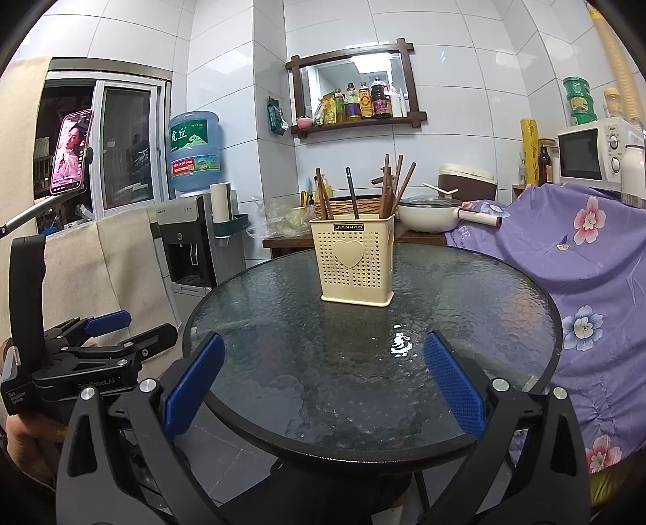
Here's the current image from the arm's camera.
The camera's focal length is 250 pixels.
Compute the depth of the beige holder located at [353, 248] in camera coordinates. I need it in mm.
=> 416 mm.
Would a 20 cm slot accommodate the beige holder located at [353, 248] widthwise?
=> Yes.
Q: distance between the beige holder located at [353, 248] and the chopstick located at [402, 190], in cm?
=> 14.0 cm.
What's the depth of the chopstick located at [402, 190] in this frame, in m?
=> 0.417 m.
